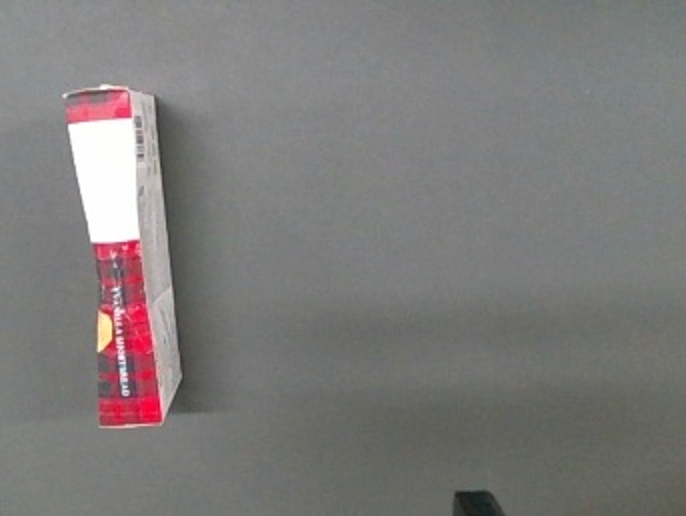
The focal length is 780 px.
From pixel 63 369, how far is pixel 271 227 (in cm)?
18.0

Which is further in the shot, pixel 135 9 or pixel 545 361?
pixel 545 361

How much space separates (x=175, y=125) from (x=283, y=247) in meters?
0.11

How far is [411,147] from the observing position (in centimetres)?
52.8

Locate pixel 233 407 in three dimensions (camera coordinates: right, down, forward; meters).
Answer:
(-0.079, 0.107, 0.551)

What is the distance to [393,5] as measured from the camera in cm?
50.9

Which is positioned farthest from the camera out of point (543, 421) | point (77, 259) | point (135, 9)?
point (543, 421)

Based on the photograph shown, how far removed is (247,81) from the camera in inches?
20.05

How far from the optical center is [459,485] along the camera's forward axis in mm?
594

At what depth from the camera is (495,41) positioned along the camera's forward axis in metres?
0.52

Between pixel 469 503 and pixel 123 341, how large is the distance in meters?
0.37

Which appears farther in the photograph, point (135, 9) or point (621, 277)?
point (621, 277)

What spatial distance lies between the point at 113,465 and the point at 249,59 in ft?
1.00

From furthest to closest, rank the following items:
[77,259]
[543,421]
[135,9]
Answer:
[543,421]
[77,259]
[135,9]

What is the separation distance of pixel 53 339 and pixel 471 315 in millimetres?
295

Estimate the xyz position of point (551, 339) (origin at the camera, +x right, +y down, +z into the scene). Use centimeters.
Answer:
(14.5, 5.7, 56.1)

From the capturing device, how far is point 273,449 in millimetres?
560

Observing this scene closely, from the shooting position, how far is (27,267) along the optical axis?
521mm

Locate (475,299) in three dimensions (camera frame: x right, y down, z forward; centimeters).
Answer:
(9.1, 2.9, 55.1)

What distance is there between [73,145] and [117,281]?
86mm

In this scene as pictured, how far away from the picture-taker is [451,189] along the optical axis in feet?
1.75

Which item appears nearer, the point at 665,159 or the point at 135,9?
the point at 135,9

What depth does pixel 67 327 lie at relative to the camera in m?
0.53
